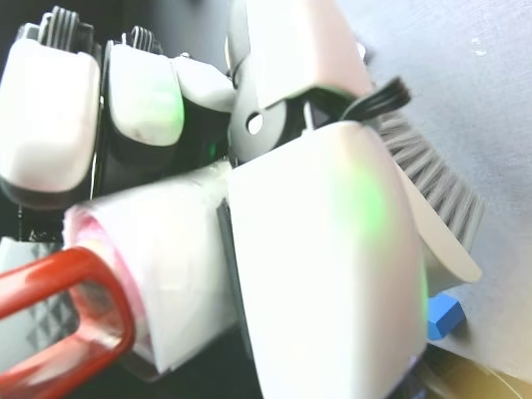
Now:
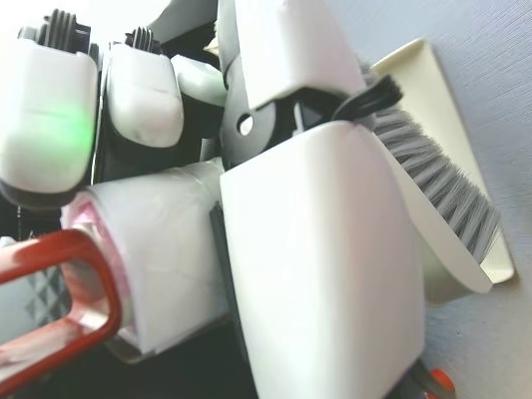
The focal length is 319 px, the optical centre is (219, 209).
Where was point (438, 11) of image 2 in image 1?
out of view
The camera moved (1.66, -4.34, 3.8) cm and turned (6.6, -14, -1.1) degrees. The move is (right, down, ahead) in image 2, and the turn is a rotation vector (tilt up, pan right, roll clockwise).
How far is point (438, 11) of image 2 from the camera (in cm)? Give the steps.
In image 1: out of view, so can't triangulate
Estimated depth ≈ 18.7 cm
